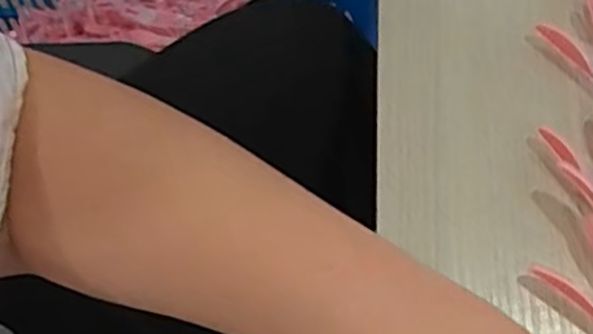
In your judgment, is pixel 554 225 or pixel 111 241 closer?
pixel 111 241

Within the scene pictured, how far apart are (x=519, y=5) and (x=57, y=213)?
24.7 centimetres

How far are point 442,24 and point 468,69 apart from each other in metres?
0.035

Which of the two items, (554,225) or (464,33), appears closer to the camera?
(554,225)

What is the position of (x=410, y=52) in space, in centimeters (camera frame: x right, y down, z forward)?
(5.8, -5.8, 37.2)

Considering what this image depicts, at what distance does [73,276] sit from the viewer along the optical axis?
0.291 metres

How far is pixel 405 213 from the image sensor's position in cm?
32.0

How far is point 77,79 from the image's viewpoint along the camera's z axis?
29.1 cm

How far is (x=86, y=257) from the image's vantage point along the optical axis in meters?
0.277

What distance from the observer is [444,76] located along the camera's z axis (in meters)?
0.363

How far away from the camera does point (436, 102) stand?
35.4 cm

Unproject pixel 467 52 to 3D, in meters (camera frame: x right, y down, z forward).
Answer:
(0.087, -0.058, 0.367)

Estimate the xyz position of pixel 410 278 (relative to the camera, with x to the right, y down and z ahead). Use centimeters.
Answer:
(3.7, 3.7, 23.6)

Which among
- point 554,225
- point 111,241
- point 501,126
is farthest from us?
point 501,126

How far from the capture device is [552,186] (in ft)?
1.037

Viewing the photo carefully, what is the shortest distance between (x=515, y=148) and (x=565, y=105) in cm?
3.6

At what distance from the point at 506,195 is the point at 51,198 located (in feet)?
0.606

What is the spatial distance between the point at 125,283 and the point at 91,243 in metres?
0.020

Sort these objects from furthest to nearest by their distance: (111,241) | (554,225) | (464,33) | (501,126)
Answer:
(464,33) → (501,126) → (554,225) → (111,241)

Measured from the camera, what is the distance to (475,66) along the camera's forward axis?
361 millimetres

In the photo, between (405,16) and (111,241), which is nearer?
(111,241)

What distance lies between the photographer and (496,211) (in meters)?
0.311

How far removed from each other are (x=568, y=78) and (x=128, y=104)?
0.676 feet
